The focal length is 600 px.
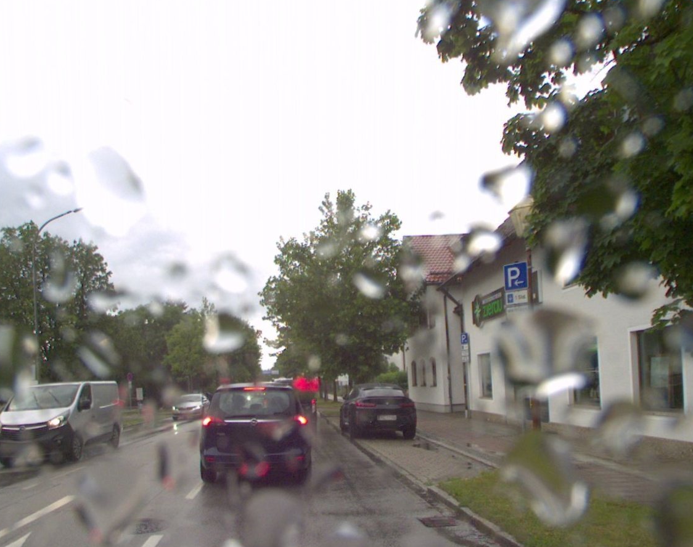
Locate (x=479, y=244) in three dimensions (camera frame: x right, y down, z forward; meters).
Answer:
(2.02, -0.38, 10.19)

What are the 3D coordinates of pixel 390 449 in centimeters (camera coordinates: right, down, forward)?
(98, 423, 1425)

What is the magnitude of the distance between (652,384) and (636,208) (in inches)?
351

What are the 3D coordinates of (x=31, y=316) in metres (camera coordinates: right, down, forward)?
(-15.98, 2.06, 28.37)

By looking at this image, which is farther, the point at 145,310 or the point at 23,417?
the point at 145,310

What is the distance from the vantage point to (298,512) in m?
8.41

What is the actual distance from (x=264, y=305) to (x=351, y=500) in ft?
78.1

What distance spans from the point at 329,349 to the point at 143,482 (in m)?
22.8

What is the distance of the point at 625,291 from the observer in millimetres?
6452

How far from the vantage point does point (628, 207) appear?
508 centimetres

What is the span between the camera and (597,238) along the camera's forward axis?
19.3 ft

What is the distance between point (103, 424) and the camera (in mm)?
14974

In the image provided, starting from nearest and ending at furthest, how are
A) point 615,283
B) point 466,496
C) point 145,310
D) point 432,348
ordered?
point 615,283 < point 466,496 < point 432,348 < point 145,310

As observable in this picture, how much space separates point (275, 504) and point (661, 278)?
5.19 meters

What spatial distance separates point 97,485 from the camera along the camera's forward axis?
8875 mm

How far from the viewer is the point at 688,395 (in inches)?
433

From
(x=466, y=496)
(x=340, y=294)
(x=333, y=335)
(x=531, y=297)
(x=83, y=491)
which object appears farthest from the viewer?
(x=340, y=294)

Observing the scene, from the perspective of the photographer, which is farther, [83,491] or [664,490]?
[664,490]

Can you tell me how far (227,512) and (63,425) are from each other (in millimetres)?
6813

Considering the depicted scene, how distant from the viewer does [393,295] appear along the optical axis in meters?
32.3

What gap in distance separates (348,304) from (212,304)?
2903 cm

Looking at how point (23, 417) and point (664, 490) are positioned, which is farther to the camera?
point (23, 417)

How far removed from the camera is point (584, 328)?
14.8 meters
